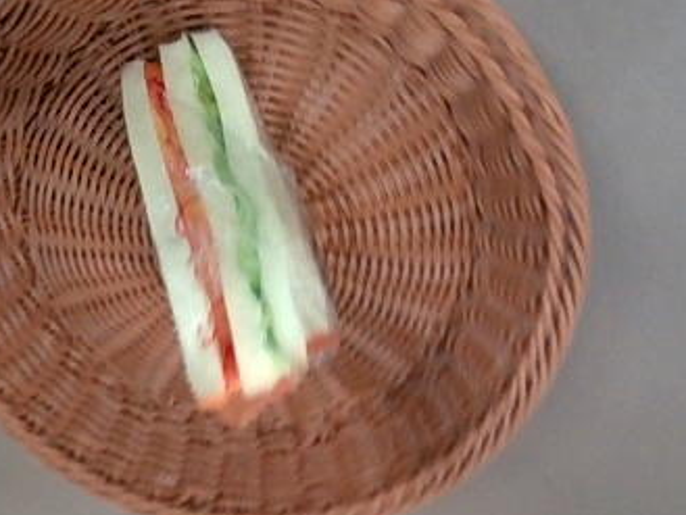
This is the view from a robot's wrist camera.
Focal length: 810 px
distance camera to the round reddish-brown wicker basket located at 449,230 (inches)	15
the small three-cornered sandwich located at 217,230 observed depth (inches)	11
pixel 67,330–the round reddish-brown wicker basket located at 449,230 distance (inches)	8
measured depth of pixel 572,76 (inches)	14
depth to pixel 497,349 (inches)	15
pixel 190,107 z-depth (inches)	12
farther from camera (pixel 426,361 vs pixel 578,180)	pixel 426,361
pixel 67,330 camera distance (inches)	16
